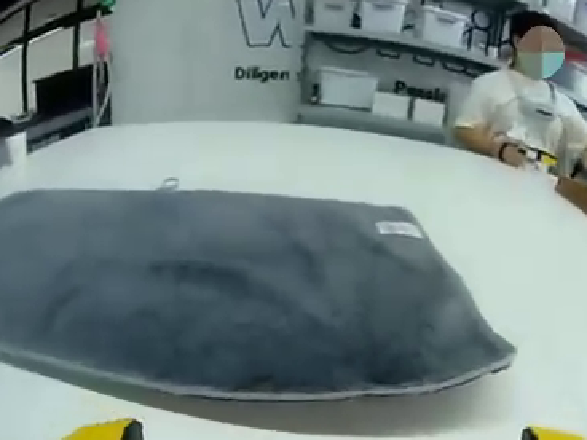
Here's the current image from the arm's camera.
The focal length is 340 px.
- the point at x=375, y=220-the point at x=340, y=88 closer to camera: the point at x=375, y=220
- the point at x=157, y=75 z distance from camera: 257.4 centimeters
- the point at x=386, y=61 range from camera: 243.2 centimeters
- the point at x=310, y=348 camera distance: 21.2 centimeters
- depth reading for the point at x=88, y=192: 47.9 centimeters
- straight-line distance the point at x=157, y=75 to the point at x=375, y=220: 282.7 centimeters
